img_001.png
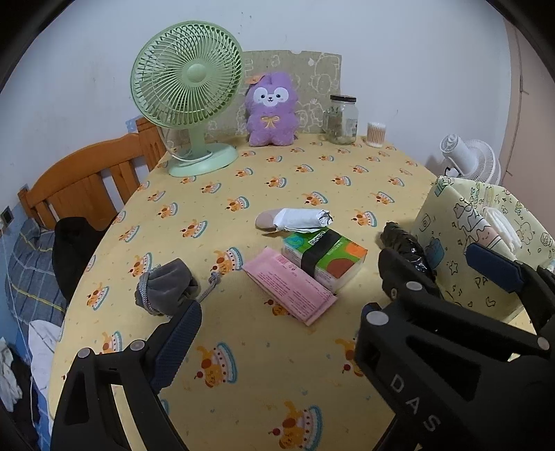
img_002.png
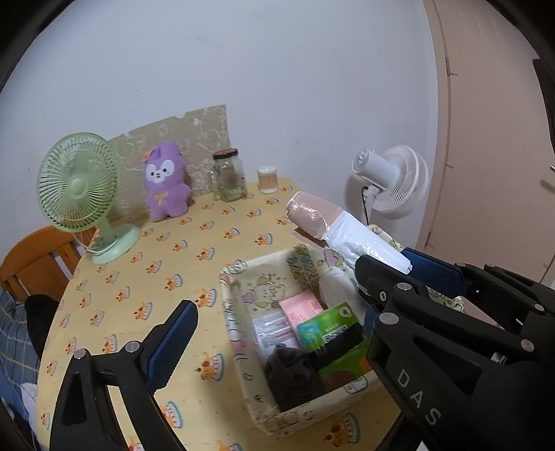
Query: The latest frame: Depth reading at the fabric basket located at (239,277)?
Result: 21.4 cm
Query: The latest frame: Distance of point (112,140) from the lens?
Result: 44.8 cm
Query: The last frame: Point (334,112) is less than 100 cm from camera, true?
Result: yes
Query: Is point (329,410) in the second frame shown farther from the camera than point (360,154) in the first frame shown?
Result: no
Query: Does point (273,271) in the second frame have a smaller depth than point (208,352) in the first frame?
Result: no
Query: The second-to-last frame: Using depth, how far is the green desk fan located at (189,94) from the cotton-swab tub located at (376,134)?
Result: 49.5 cm
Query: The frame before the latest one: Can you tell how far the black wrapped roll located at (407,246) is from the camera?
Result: 19.0 cm
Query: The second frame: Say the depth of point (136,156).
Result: 51.3 cm
